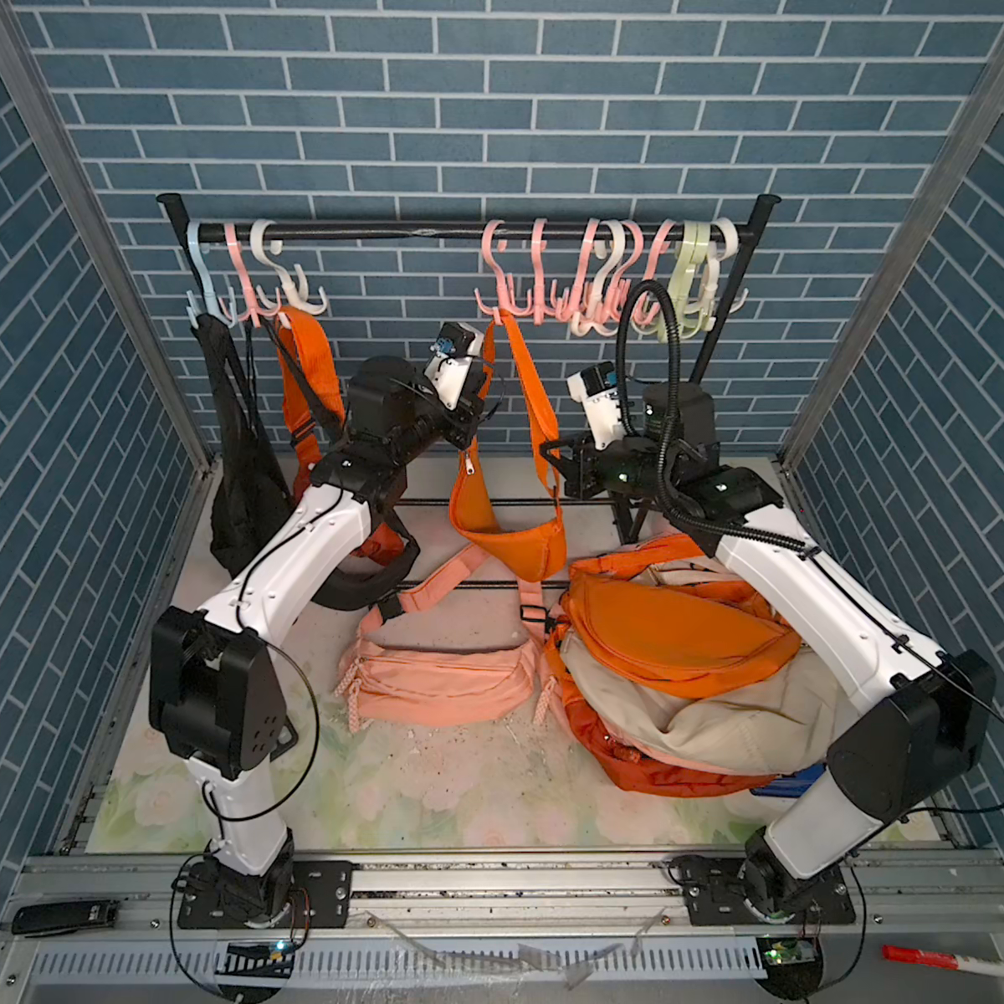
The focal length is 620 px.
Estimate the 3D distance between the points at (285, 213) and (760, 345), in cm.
80.9
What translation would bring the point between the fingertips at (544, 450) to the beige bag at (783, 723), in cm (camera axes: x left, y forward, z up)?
-25.7, -9.4, -31.4
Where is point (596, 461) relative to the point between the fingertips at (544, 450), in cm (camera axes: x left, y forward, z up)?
-5.0, -8.7, -2.1
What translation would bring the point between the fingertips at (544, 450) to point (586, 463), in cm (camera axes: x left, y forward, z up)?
-3.5, -9.8, -2.4
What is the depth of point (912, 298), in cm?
94.5
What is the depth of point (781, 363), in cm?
111.0
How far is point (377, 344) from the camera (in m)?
1.068
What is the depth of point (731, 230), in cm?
65.5
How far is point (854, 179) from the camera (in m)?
0.870
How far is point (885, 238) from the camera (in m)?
0.936
